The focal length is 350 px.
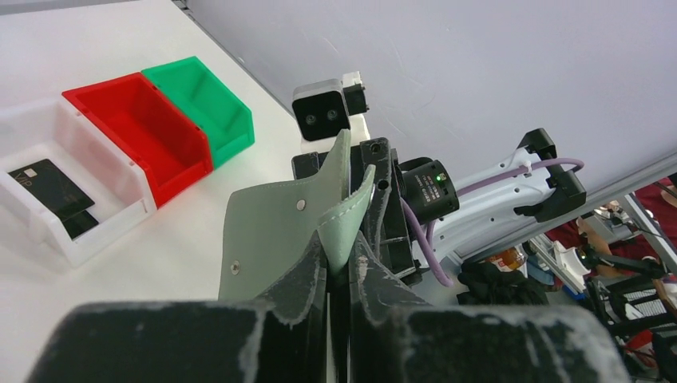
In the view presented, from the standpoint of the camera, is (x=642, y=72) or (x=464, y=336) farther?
(x=642, y=72)

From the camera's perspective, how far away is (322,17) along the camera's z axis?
30.32 inches

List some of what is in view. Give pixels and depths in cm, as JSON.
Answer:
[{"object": "card holder", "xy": [272, 231], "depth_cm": 15.3}, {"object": "white bin", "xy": [73, 248], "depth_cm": 38.8}, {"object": "black card", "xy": [49, 183], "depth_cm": 44.4}]

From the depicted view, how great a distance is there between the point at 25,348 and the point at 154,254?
15.9 centimetres

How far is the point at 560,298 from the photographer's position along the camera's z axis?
11.741 feet

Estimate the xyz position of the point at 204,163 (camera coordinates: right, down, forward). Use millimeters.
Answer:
(-227, -48, 560)

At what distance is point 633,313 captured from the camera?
11.811 ft

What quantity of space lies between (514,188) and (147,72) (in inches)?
22.05

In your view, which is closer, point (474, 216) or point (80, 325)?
point (80, 325)

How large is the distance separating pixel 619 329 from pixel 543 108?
3671mm

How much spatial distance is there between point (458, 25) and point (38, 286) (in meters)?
0.781

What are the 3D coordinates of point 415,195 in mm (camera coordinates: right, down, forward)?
(68, 3, 330)

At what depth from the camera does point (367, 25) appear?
29.36 inches

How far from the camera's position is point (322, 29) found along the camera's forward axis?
78.5cm

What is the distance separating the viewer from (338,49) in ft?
2.610

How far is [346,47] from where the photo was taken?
787 millimetres

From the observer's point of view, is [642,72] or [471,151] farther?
[471,151]

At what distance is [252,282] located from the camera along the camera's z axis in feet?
0.507
